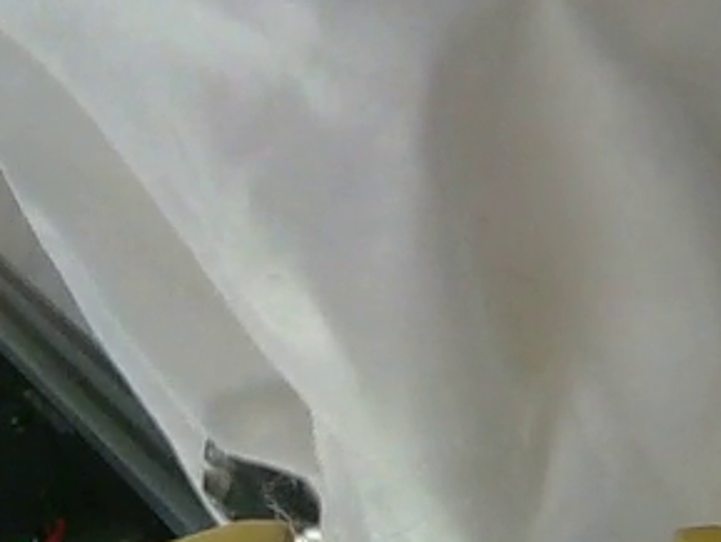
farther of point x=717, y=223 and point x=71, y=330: point x=71, y=330
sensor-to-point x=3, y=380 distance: 514 millimeters
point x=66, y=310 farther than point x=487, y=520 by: 326 millimeters
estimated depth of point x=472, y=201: 131 millimeters
